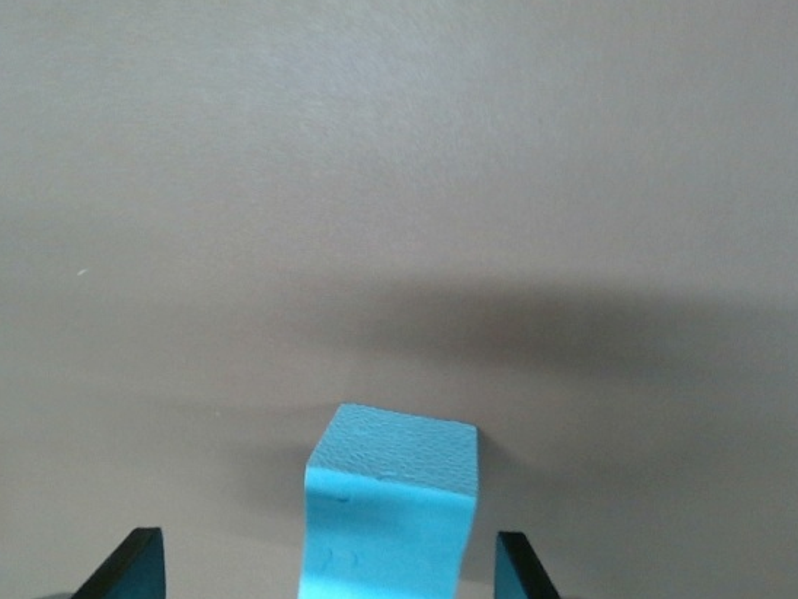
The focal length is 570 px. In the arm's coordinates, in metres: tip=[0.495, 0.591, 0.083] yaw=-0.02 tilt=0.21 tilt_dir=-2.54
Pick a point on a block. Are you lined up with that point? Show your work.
Block: pixel (392, 475)
Where the gripper would land: (356, 488)
Error right in the image ~ 0.012 m
Error up in the image ~ 0.002 m
Image right, in the arm's axes = (cos(yaw), sin(yaw)) = (cos(-0.02), sin(-0.02)) = (1.000, -0.020)
Image up, in the arm's axes = (-sin(yaw), cos(yaw)) = (0.020, 1.000)
Move = error right * image right + error up * image up = 0.012 * (1.000, -0.020) + 0.002 * (0.020, 1.000) = (0.012, 0.002) m
New position = tip + move = (0.495, 0.591) + (0.012, 0.002) = (0.507, 0.593) m
Length of the move = sqrt(0.012**2 + 0.002**2) = 0.012 m
Lined up (within 0.02 m)? 0.012 < 0.02, so yes
